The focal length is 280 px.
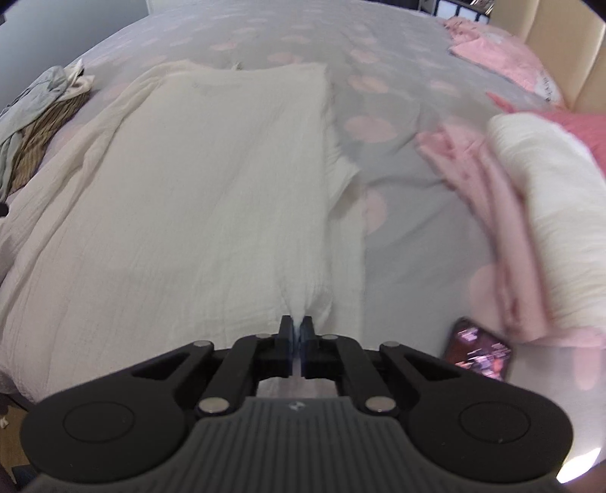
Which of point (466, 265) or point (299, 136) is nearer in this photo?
point (466, 265)

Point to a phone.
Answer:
(477, 353)

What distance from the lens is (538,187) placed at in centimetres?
18.2

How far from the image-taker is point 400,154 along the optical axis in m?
0.311

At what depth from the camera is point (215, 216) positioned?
0.262 meters

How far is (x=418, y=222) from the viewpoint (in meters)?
0.264

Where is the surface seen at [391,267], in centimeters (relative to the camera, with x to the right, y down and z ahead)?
(8.1, 1.1, 23.9)

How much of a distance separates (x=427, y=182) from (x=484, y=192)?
0.070 meters

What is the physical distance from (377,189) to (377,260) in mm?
85

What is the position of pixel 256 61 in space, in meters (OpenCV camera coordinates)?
(-0.083, -0.382, 0.461)

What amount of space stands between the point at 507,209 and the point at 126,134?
0.496 metres

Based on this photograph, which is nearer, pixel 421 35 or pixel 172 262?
pixel 172 262

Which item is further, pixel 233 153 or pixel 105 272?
pixel 233 153

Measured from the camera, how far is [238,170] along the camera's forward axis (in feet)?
0.971

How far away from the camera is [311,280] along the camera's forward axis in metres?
0.227

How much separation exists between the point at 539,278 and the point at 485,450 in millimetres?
223

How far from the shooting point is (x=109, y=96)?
41.9 cm

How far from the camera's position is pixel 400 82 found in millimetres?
427
